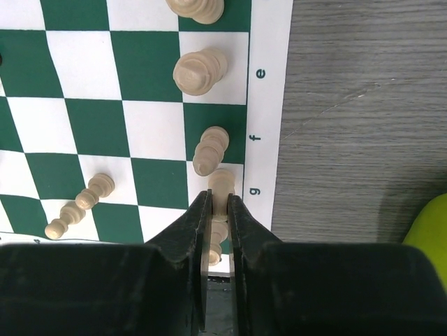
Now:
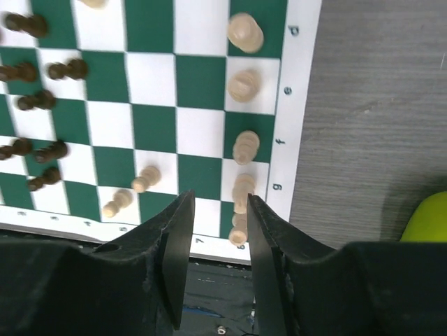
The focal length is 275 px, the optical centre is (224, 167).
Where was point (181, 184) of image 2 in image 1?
[140, 193]
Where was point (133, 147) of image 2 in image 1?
[75, 152]
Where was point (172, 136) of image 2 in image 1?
[122, 137]
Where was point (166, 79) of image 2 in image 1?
[104, 65]
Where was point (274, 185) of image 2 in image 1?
[251, 190]
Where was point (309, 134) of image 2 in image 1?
[290, 126]
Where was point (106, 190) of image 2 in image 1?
[52, 204]
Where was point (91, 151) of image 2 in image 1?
[25, 159]
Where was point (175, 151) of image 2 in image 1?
[128, 155]
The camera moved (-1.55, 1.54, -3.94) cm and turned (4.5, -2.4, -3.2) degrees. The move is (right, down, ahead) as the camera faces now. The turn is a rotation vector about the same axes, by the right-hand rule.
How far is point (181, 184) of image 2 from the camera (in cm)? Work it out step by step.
Same point in image 1: (140, 193)
Lens distortion: small
Corrected for the turn = (140, 193) rotated by (-4.5, 2.4, 3.2) degrees = (150, 210)
Parallax in x = 150 - 181 = -31 px
Pixels from centre = 150 - 224 = -74 px
Depth = (focal length * move right - pixels from centre * move ahead) / parallax = (275 * (-1.55) - (-74) * (-3.94)) / (-31) = (-426.25 - 291.56) / (-31) = -717.81 / (-31) = 23.2 cm
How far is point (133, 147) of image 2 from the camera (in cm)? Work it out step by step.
Same point in image 1: (75, 152)
Lens distortion: small
Corrected for the turn = (75, 152) rotated by (-4.5, 2.4, 3.2) degrees = (90, 166)
Parallax in x = 90 - 133 = -43 px
Pixels from centre = 90 - 224 = -134 px
Depth = (focal length * move right - pixels from centre * move ahead) / parallax = (275 * (-1.55) - (-134) * (-3.94)) / (-43) = (-426.25 - 527.96) / (-43) = -954.21 / (-43) = 22.2 cm
